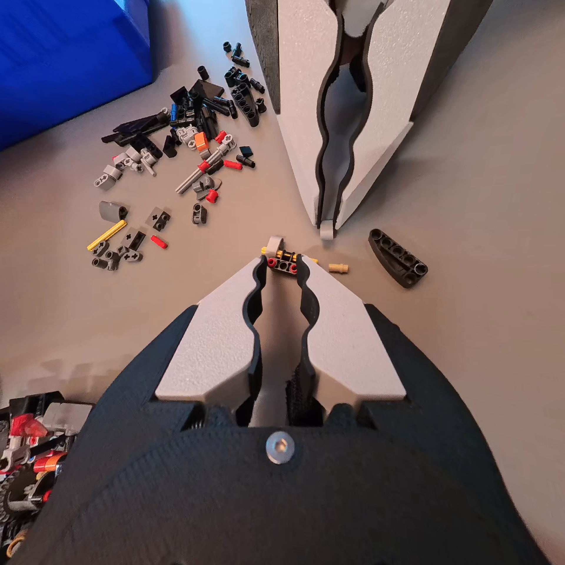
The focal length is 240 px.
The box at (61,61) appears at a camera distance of 204mm.
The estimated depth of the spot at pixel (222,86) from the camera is 214mm.
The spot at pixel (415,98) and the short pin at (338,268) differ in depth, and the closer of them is the spot at pixel (415,98).
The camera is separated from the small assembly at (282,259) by 157mm.
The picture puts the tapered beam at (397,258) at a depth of 137mm.
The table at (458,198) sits 145mm from the camera.
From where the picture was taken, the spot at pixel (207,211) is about 186mm away.
